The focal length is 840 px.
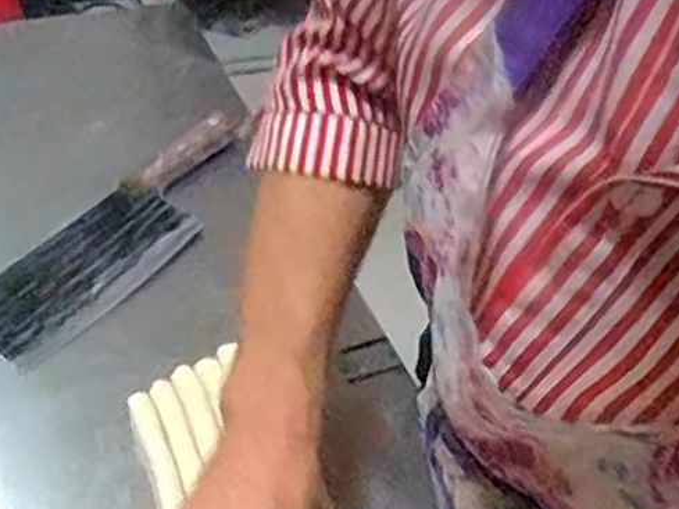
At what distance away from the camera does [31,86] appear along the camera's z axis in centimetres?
71.4

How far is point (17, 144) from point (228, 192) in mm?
189

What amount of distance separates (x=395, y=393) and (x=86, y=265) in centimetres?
24.7

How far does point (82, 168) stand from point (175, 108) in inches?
4.45

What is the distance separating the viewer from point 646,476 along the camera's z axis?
0.221 m

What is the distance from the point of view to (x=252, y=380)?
0.413 metres

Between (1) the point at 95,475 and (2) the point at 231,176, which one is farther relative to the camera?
(2) the point at 231,176

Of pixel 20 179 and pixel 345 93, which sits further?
pixel 20 179

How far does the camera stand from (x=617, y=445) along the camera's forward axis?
22.5 cm

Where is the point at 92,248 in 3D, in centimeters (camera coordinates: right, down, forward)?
(-18.5, -0.4, 64.0)

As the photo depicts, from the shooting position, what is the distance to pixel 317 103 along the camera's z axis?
16.25 inches

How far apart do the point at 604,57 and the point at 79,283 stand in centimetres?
48.1

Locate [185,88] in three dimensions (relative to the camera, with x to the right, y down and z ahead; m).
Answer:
(-0.152, -0.166, 0.836)

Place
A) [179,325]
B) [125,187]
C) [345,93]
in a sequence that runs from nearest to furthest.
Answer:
1. [345,93]
2. [179,325]
3. [125,187]

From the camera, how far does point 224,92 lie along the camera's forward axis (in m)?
0.875

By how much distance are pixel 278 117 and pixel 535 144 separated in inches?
8.30

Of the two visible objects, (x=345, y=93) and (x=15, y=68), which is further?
(x=15, y=68)

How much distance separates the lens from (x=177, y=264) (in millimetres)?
643

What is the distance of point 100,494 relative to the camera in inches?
20.36

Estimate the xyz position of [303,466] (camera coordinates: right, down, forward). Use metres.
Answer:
(-0.017, 0.100, 0.397)

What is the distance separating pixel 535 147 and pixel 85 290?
0.450 metres

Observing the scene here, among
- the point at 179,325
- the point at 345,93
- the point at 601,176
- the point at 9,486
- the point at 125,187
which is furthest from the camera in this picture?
the point at 125,187

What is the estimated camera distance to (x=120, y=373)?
0.571 m
